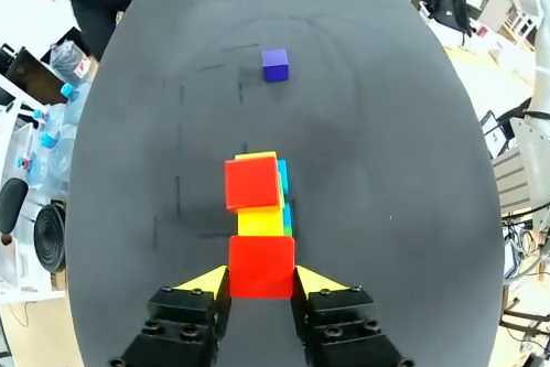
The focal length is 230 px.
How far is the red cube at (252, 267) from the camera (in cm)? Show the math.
True size: about 3.1 cm
Edges: (229, 267), (294, 267)
Size in the image = 294 - 229 = 65 px
Distance = focal length * true size / size in the image = 230 * 3.1 / 65 = 11.0 cm
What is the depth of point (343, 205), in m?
0.240
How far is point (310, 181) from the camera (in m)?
0.250
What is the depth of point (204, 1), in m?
0.362
